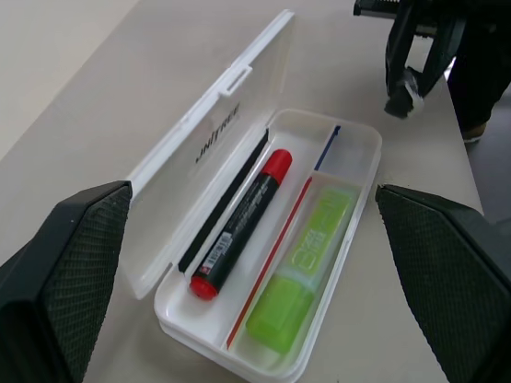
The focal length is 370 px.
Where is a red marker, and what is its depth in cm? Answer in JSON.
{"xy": [245, 227], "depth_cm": 22.9}
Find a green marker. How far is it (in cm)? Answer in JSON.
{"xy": [300, 272], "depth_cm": 20.8}
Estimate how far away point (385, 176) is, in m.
0.258
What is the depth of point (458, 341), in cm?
6.8
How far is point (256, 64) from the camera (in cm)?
20.9
